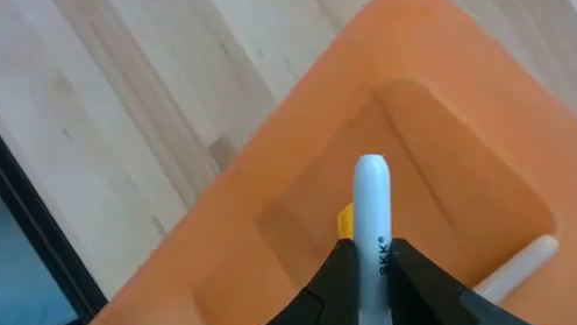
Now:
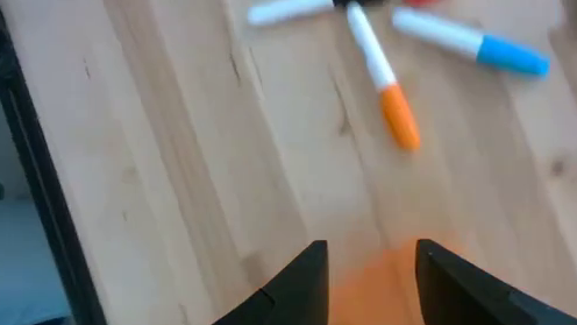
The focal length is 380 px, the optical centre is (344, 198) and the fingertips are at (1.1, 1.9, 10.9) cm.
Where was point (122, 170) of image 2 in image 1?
[50, 79]
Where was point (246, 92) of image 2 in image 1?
out of view
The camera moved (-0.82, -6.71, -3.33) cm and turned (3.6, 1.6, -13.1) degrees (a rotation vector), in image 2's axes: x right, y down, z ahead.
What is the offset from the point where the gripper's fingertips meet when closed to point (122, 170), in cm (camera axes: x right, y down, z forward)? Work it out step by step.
Match in image 1: (50, 79)
Lens distortion: small
With the camera's turn undone = (50, 79) rotated by (-3.6, -1.6, 13.1) degrees = (72, 38)
Parallax in y = 38 - 170 = -132 px
Pixels from centre = 38 - 198 = -160 px
Depth = (focal length × move down - pixels from centre × move ahead) / parallax = (380 × (-6.71) - (-160) × (-3.33)) / (-132) = (-2549.8 - 532.8) / (-132) = -3082.6 / (-132) = 23.4 cm
Right of the camera = (x - centre x) × depth / focal length = (122 - 344) × 23.4 / 380 = -13.7 cm
Down from the camera = (y - centre y) × depth / focal length = (170 - 198) × 23.4 / 380 = -1.7 cm
Offset = (right, down, depth) - fingertips = (-13.7, -1.7, 23.4) - (1.1, 1.9, 10.9) = (-14.8, -3.6, 12.5) cm
Between the fingers? no
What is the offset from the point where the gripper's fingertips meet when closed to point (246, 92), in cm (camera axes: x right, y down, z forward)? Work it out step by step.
Match in image 1: out of view, so can't triangulate
Depth by eye ≈ 22.4 cm
Right of the camera = (x - centre x) × depth / focal length = (246 - 344) × 22.4 / 380 = -5.8 cm
Down from the camera = (y - centre y) × depth / focal length = (92 - 198) × 22.4 / 380 = -6.2 cm
Offset = (right, down, depth) - fingertips = (-5.8, -6.2, 22.4) - (1.1, 1.9, 10.9) = (-6.9, -8.1, 11.5) cm
Between the fingers? no
